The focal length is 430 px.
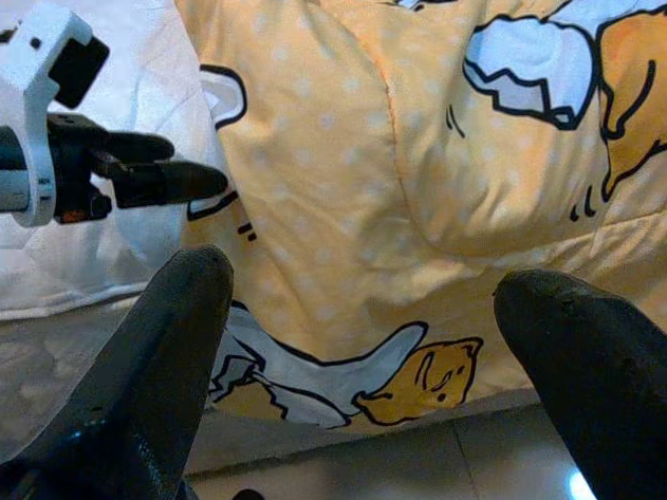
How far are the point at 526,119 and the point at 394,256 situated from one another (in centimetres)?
13.9

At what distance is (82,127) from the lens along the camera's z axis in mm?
242

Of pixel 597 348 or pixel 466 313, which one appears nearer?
pixel 597 348

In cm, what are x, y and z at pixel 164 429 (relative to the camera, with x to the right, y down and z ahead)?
(-2.6, 2.8, 6.6)

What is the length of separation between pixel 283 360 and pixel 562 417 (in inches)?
11.83

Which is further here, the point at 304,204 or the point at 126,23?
the point at 126,23

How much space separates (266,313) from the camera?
336mm

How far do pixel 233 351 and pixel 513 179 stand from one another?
0.27 meters

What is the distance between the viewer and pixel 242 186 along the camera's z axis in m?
0.29

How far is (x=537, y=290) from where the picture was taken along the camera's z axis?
0.279 feet

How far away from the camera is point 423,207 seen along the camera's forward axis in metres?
0.29

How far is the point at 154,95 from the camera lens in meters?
0.38

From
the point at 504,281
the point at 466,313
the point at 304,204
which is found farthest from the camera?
the point at 466,313

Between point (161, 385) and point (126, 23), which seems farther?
point (126, 23)

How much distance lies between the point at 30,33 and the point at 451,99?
24.5cm

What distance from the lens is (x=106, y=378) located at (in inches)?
2.38

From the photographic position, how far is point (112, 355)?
64 millimetres

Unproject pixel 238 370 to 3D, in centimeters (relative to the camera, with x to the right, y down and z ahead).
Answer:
(-8.7, 11.1, 39.4)

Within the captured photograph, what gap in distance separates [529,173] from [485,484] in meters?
0.57

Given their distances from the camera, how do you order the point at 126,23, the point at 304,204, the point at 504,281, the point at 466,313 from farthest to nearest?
the point at 126,23
the point at 466,313
the point at 304,204
the point at 504,281

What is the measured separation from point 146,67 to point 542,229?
0.39 metres

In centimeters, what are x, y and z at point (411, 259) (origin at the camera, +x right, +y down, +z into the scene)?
(5.7, 0.7, 30.8)

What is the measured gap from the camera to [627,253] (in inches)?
13.43
